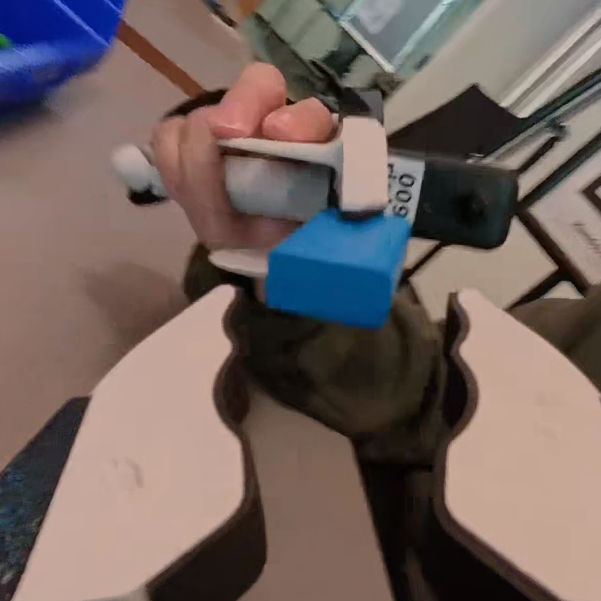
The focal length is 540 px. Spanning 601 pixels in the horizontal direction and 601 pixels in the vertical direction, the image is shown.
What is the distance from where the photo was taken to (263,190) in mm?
241

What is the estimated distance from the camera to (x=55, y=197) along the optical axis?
14.31 inches

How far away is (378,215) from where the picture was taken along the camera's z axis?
17.0 cm

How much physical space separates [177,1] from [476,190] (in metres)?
0.879

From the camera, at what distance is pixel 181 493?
74 mm

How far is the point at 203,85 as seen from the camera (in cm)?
73.8

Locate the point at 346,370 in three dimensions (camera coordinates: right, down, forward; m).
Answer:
(0.038, 0.056, 0.412)

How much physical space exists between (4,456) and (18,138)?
0.241m

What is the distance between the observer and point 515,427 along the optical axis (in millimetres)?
81

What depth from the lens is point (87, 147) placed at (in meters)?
0.438

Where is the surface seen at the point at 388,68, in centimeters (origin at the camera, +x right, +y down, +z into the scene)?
(32.8, -81.7, 195.7)

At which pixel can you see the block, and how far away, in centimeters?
(336, 278), 12.7 centimeters

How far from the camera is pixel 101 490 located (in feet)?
0.248
